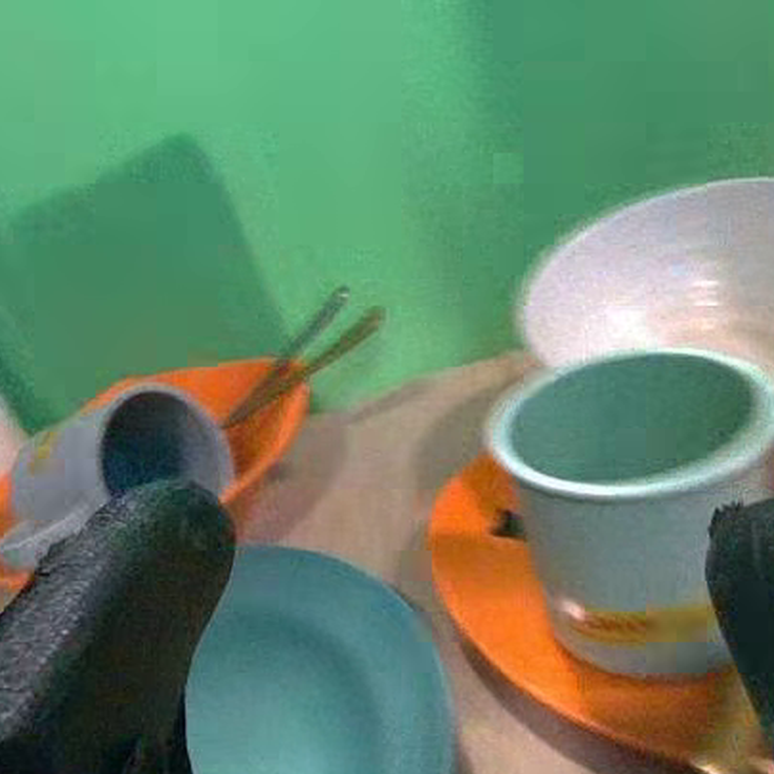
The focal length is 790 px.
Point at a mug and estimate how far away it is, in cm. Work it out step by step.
Position in the image: (623, 448)
Endpoints: (551, 622), (736, 359)
Apparent span = sqrt((736 - 551)**2 + (622 - 359)**2) = 322 px
Actual span ~ 9.9 cm
Depth = focal length * actual span / apparent span = 790 * 9.9 / 322 = 24.3 cm
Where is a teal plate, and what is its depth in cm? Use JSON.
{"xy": [318, 698], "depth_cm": 27.6}
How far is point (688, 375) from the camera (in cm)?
24.8
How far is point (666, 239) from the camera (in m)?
0.374
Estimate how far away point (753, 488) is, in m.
0.213
